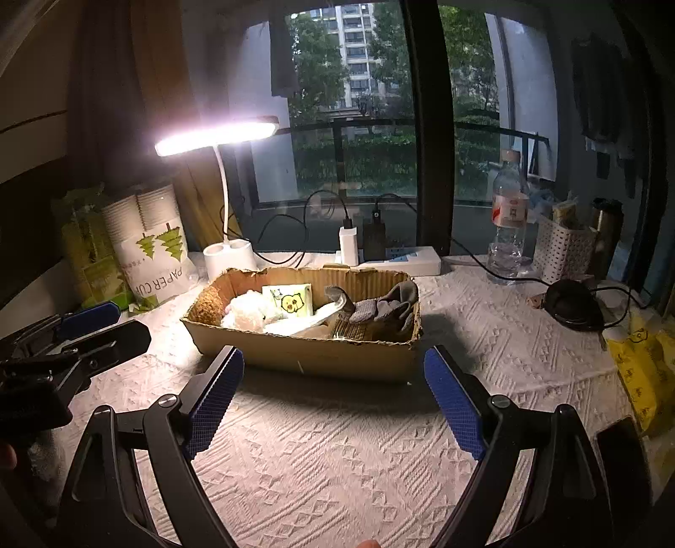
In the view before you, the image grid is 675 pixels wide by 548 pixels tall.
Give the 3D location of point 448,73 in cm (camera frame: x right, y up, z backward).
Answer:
(22.6, 39.8, -35.7)

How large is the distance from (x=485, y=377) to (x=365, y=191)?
46.3 centimetres

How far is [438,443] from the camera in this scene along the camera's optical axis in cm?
17.9

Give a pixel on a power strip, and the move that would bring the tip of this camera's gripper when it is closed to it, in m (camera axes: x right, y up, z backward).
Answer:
(392, 257), offset (0.102, 0.069, -0.318)

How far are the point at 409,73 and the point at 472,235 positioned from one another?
1.312 ft

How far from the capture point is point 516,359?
239mm

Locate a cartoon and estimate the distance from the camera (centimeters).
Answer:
(289, 300), 33.1 centimeters

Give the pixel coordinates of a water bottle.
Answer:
(508, 219)

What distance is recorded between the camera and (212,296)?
12.45 inches

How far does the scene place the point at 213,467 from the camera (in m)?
0.17

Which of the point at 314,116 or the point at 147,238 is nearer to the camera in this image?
the point at 147,238

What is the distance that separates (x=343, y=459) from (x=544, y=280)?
17.38 inches

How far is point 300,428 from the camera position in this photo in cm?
21.1

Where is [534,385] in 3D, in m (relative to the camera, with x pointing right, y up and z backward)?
(0.219, -0.119, -0.202)

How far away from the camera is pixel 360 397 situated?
0.780 ft

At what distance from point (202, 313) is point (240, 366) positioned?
226mm

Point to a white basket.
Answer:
[563,248]

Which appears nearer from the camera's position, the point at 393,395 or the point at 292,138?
the point at 393,395

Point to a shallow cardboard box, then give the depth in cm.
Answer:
(312, 356), 24.0 cm

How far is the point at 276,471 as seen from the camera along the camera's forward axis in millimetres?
170

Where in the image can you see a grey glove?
[379,310]

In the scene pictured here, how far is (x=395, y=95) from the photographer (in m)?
0.45

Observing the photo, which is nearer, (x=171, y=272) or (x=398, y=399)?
(x=398, y=399)
